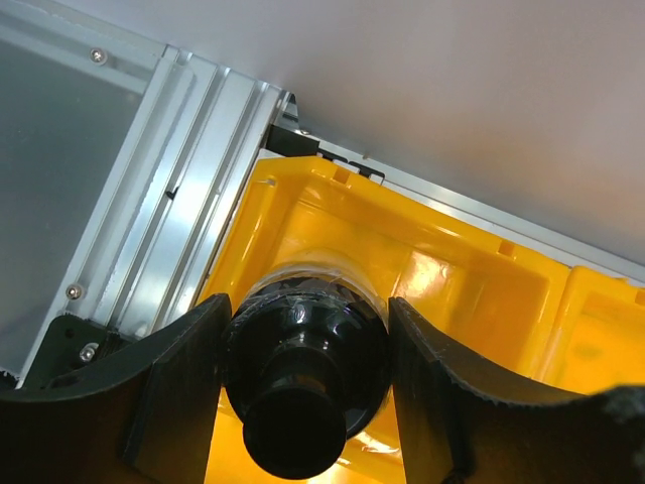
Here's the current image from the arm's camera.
The image puts point column 216, row 376 at a depth of 12.7 cm.
In terms of distance to the camera, between point column 563, row 198 and point column 521, row 324 the larger belongs to point column 563, row 198.
The range from the camera to point column 427, row 250 is 25.4 cm.
